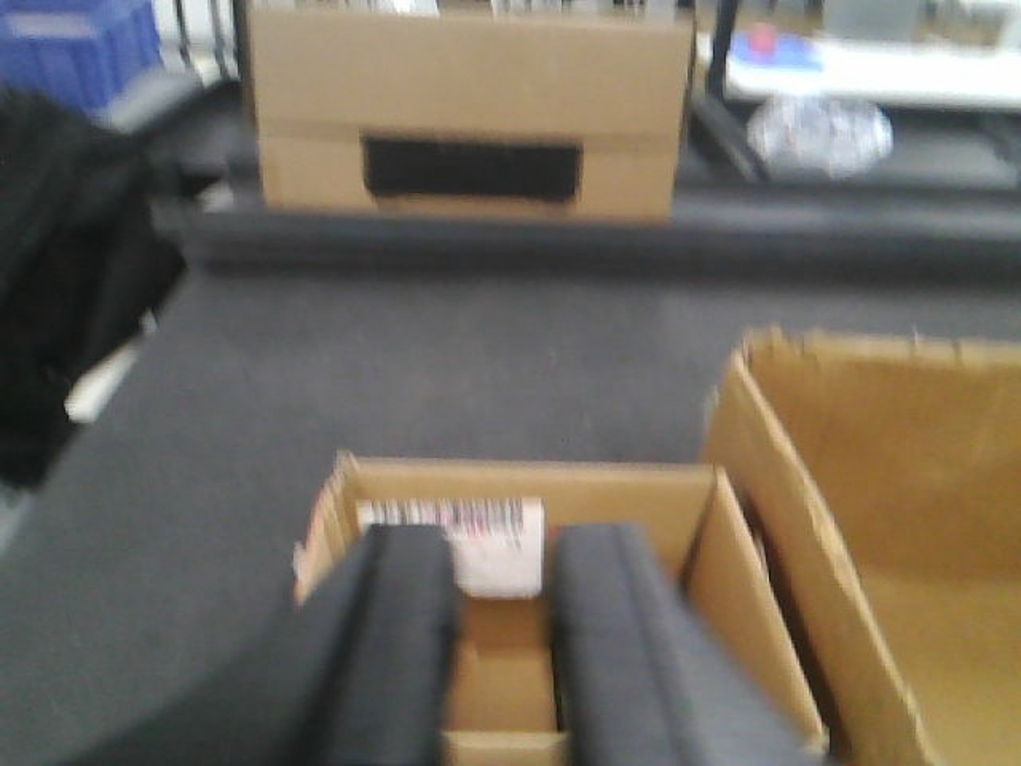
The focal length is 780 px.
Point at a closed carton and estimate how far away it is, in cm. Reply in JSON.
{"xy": [469, 96], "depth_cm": 85.3}
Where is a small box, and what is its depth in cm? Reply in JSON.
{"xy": [717, 543], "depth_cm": 42.2}
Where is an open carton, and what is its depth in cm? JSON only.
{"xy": [894, 479], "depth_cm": 52.6}
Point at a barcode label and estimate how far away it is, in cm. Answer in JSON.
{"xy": [479, 533], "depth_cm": 41.4}
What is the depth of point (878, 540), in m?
0.556
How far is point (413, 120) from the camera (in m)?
0.859
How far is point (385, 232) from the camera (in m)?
0.900
